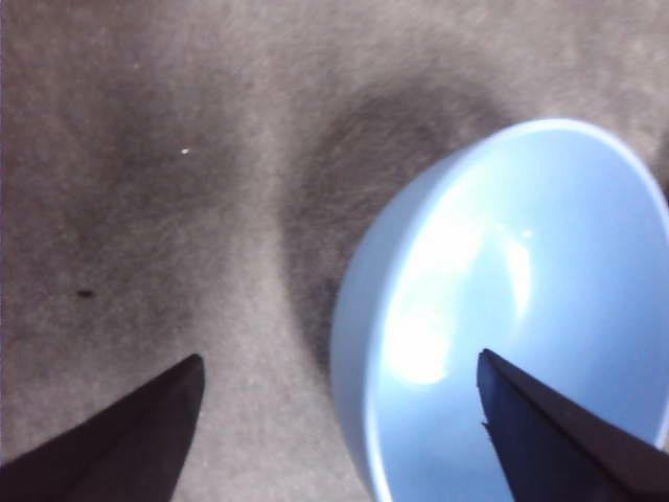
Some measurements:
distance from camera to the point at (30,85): 12 cm
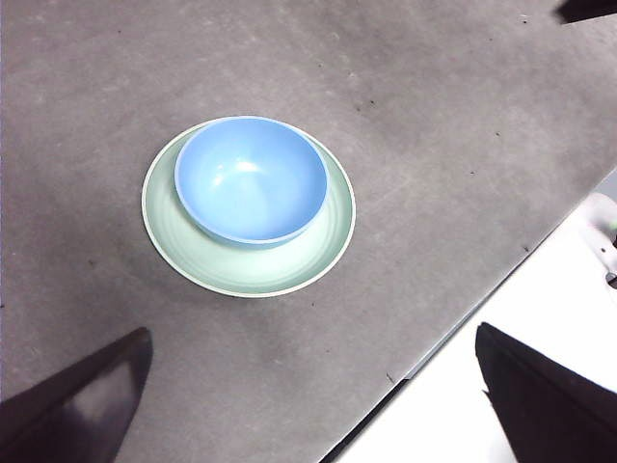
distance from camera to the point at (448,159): 52 cm
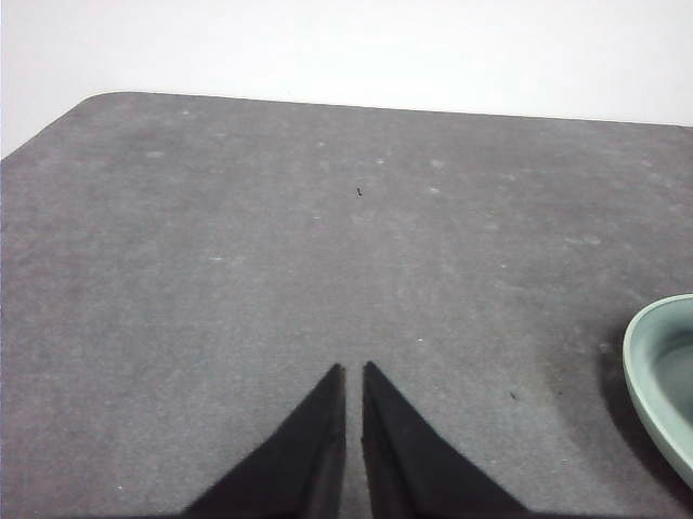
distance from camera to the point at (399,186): 49 cm
